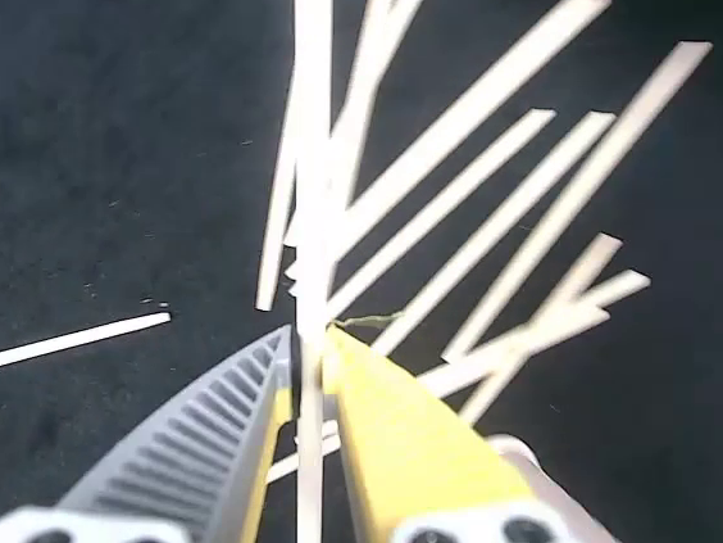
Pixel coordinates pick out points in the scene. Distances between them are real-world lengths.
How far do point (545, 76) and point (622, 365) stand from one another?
0.495ft

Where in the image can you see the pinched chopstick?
[313,107]

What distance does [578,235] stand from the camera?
291 millimetres

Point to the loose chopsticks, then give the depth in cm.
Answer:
(472, 94), 26.7 cm

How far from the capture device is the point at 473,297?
0.943 ft

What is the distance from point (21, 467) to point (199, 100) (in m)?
0.185

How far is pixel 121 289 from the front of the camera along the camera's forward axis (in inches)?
10.05

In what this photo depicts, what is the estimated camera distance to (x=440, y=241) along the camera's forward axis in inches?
10.97

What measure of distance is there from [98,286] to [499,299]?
18.7 centimetres

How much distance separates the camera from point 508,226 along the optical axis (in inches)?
11.16

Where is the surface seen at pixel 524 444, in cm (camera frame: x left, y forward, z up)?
(-8.4, 30.8, -8.9)

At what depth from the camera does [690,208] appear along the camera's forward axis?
298 millimetres

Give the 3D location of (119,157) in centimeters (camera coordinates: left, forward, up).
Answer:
(10.4, 24.5, 4.9)

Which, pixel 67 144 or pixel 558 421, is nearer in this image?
pixel 67 144

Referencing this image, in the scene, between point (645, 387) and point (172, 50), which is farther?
point (645, 387)

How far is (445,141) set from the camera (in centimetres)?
26.9

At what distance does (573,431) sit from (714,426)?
82 millimetres

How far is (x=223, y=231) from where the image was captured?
25.9cm
